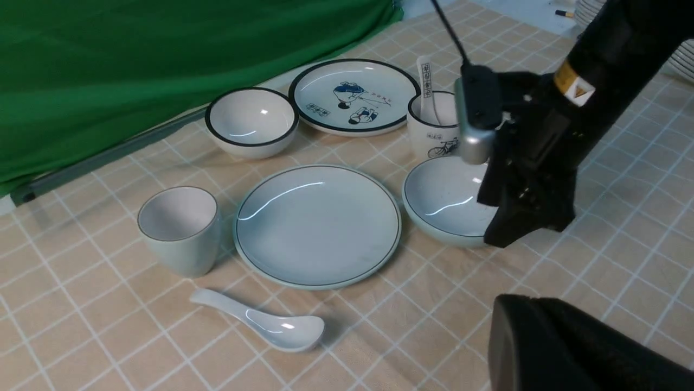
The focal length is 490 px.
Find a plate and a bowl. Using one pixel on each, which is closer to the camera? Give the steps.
Plate: at (319, 221), depth: about 54.4 cm
Bowl: at (251, 115), depth: about 63.5 cm
Comparison: 54.4 < 63.5
Answer: plate
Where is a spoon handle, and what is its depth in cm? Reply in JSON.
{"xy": [206, 297], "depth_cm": 46.5}
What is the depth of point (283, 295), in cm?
48.2
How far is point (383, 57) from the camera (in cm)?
80.9
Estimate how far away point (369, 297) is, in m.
0.482
